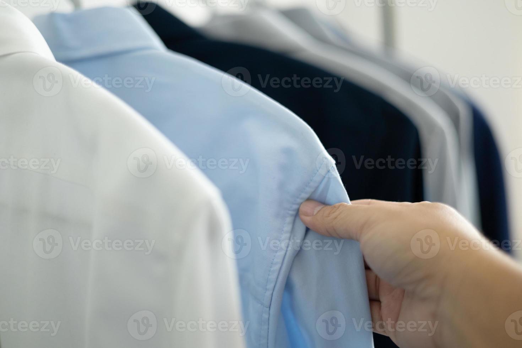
The z-distance from the camera to the shirt collar at (x=97, y=33) is 751 millimeters.
